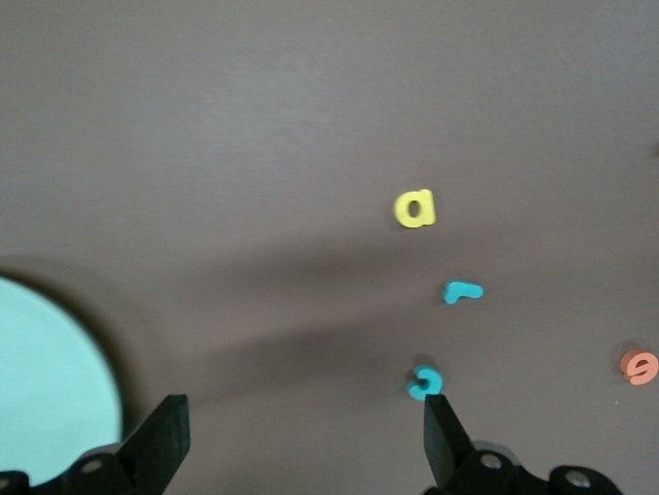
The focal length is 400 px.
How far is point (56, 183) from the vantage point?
25.3cm

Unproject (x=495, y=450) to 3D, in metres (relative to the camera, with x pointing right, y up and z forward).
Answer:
(0.127, -0.154, 0.308)

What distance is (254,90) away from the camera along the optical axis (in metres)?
0.253

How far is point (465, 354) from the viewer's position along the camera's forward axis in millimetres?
294

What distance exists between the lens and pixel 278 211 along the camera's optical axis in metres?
0.267

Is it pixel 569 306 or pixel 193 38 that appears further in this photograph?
pixel 569 306

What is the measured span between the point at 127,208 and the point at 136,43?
0.102 m

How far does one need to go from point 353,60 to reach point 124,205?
176 millimetres

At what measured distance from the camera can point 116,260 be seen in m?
0.263

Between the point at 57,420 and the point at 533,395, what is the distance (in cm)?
34.5

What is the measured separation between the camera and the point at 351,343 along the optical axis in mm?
286

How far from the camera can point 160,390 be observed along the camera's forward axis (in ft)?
0.919

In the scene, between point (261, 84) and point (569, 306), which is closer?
point (261, 84)

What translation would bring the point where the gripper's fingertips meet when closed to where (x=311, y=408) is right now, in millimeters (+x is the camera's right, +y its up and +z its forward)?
(-5, -53, 128)

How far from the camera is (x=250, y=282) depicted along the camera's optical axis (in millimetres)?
273

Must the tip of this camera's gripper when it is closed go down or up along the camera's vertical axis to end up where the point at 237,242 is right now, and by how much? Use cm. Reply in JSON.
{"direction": "up", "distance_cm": 6.8}

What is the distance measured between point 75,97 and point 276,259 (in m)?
0.160

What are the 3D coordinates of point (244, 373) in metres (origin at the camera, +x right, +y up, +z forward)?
(-0.063, -0.086, 0.283)

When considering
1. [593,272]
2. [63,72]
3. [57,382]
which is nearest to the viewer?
[63,72]

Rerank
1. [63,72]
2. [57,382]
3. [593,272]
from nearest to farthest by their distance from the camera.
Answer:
[63,72] < [57,382] < [593,272]

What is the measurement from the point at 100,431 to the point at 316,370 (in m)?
0.150

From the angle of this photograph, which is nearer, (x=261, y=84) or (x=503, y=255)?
(x=261, y=84)

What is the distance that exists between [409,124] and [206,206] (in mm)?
145

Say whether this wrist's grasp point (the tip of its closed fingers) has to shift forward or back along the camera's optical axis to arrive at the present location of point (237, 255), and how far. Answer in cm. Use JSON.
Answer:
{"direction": "forward", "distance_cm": 10.5}

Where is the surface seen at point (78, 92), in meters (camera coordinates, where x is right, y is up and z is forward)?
(-0.157, 0.099, 0.245)

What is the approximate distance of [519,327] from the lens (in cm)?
29.4

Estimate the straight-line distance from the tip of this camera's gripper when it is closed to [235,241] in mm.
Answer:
136
